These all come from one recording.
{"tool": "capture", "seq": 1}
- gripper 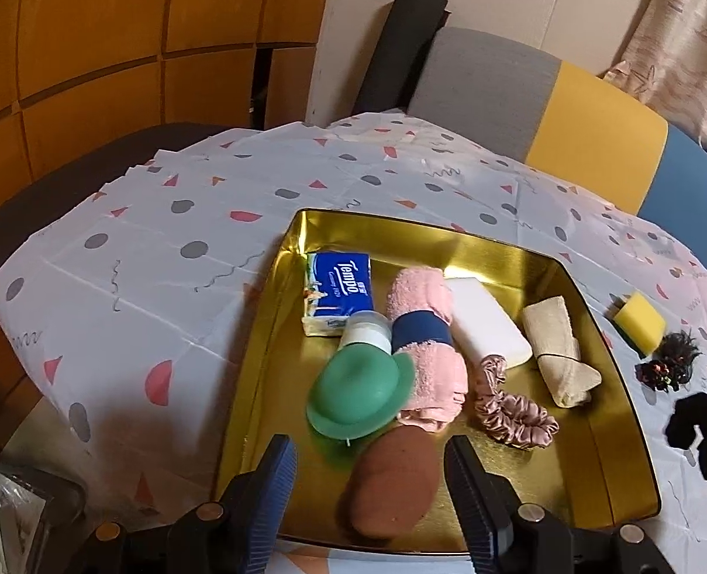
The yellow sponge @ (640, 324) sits 33.6 cm from the camera.
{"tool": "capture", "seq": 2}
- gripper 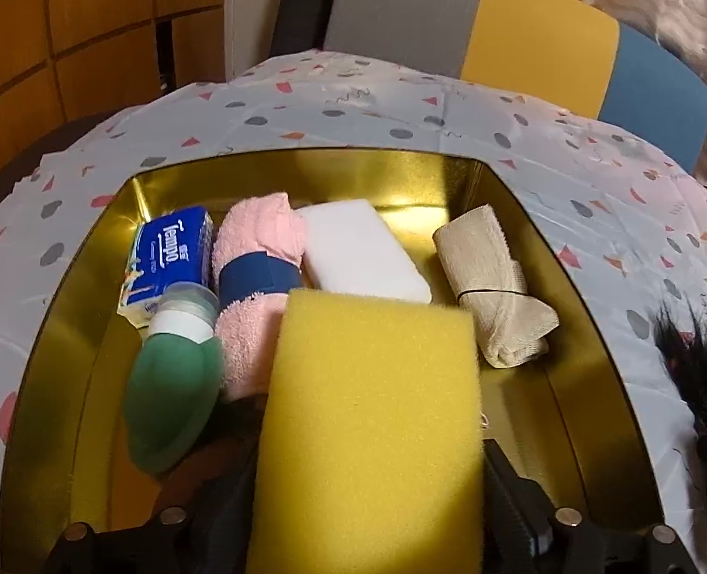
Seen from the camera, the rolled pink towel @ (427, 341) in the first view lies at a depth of 23.3 cm.
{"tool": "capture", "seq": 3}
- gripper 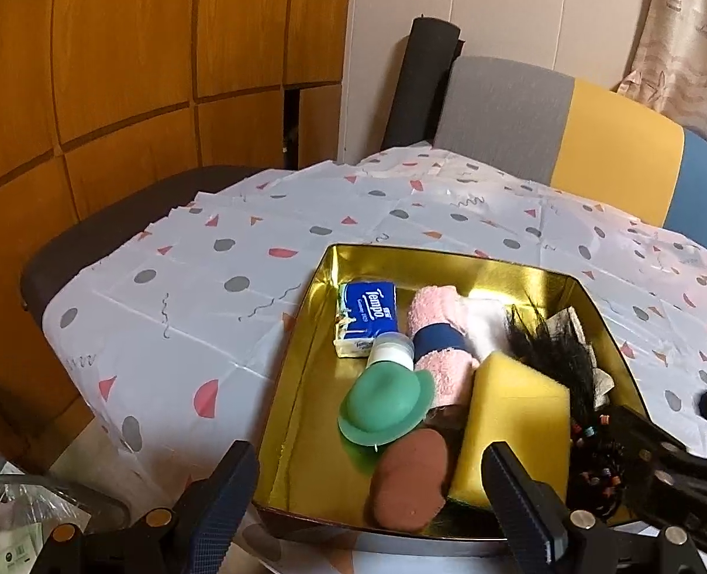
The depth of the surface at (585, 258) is 52.2 cm.
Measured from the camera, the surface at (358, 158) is 154.8 cm away.
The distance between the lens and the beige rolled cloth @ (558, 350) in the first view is 27.3 cm.
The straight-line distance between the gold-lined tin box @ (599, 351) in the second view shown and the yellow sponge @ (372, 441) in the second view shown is 12.5 cm.
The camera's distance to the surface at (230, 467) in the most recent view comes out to 8.6 cm.
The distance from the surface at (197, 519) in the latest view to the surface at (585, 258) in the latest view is 63.7 cm.
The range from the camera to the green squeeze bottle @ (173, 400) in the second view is 12.6 cm.
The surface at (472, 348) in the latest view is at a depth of 28.9 cm.
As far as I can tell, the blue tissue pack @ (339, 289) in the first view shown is 27.6 cm from the camera.
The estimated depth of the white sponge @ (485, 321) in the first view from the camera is 28.3 cm.
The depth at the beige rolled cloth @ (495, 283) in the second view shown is 20.2 cm.
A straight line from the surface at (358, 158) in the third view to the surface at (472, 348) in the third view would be 141.0 cm long.
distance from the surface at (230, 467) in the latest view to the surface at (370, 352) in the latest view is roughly 21.5 cm
